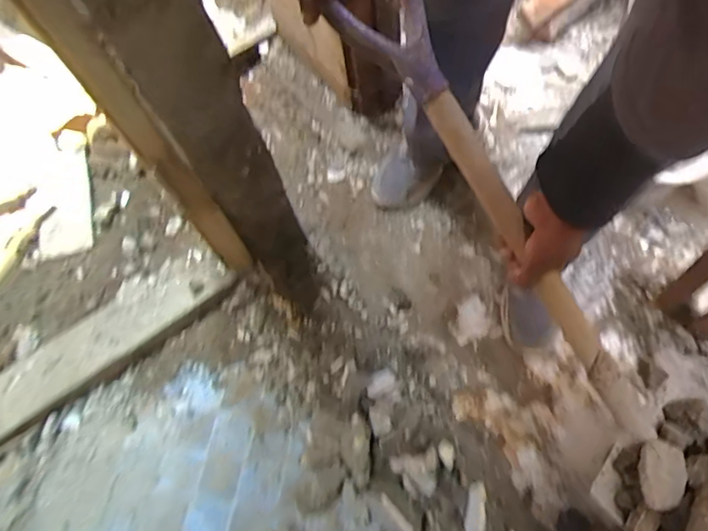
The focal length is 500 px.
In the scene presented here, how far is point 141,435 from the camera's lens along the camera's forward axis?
0.885 metres

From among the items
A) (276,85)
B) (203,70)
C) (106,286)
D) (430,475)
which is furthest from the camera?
(276,85)

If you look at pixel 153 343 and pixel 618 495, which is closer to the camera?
pixel 618 495

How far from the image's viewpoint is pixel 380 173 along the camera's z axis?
3.422 ft

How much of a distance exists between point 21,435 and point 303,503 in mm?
480

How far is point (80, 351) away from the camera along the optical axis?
0.891 m

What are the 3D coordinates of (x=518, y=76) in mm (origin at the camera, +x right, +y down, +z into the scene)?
(391, -448, 1157)

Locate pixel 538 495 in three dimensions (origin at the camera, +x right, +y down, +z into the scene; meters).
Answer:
(0.305, 0.380, 0.800)

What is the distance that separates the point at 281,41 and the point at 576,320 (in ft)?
3.167

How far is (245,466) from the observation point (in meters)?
0.838

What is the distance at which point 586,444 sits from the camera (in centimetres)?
82.7

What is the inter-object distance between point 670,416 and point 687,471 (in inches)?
3.02

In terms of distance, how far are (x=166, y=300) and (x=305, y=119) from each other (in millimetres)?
505

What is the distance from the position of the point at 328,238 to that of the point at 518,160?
44.7cm

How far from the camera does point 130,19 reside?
48.8cm

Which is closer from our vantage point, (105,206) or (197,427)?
(197,427)

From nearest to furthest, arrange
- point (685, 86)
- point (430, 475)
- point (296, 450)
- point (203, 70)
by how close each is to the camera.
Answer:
point (685, 86) < point (203, 70) < point (430, 475) < point (296, 450)

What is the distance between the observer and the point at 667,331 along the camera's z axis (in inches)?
33.50

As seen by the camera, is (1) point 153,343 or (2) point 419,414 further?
(1) point 153,343

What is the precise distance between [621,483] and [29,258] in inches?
44.18

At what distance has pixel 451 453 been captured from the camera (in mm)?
738

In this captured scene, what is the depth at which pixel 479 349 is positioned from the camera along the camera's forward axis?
910 millimetres

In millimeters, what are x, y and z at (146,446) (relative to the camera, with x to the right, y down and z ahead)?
(-353, 309, 878)
